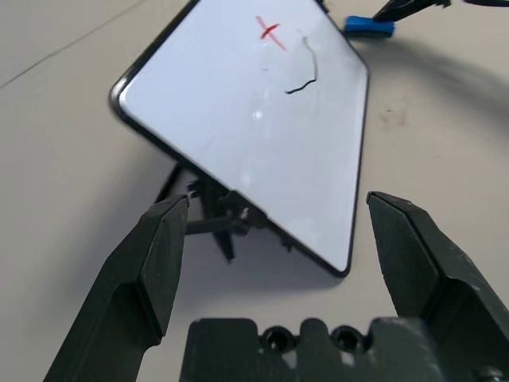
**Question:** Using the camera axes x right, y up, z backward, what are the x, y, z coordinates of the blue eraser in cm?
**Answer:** (14.7, 23.7, -44.8)

